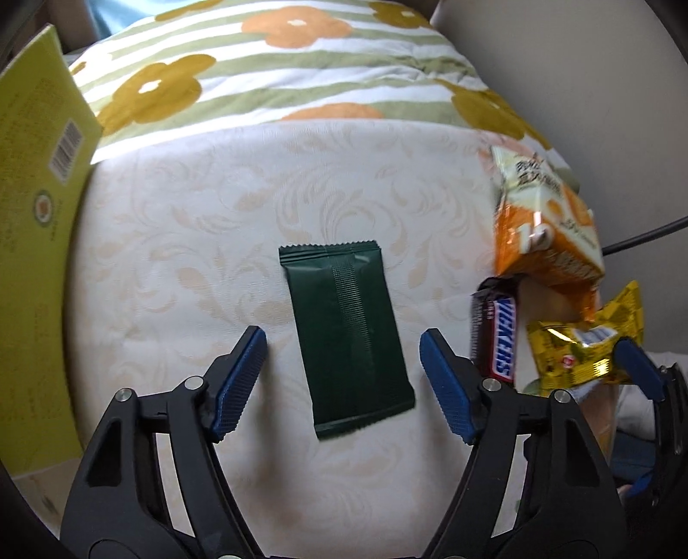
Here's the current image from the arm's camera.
the flat dark green packet how wide
Answer in millimeters.
Answer: ~53 mm
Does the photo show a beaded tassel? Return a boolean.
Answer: False
